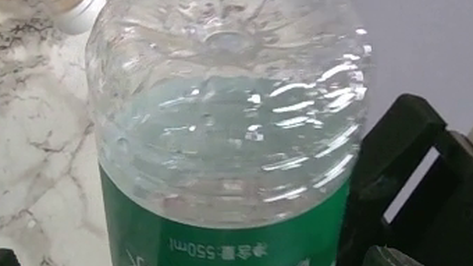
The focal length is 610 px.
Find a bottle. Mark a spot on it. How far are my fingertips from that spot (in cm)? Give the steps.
Where the fingertips would meet: pixel (188, 260), depth ≈ 14.9 cm
Bottle: pixel (227, 48), depth ≈ 12.8 cm
Forward = object depth − fingertip depth = 12.8 − 14.9 = -2.1 cm
Right of the fingertips ≈ 0.9 cm
Down from the fingertips ≈ -4.7 cm
Total distance = √(forward² + right² + down²) = √((-2.1)² + 0.9² + (-4.7)²) = 5.2 cm
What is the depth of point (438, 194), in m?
0.232
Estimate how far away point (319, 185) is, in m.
0.136
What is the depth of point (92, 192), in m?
0.393
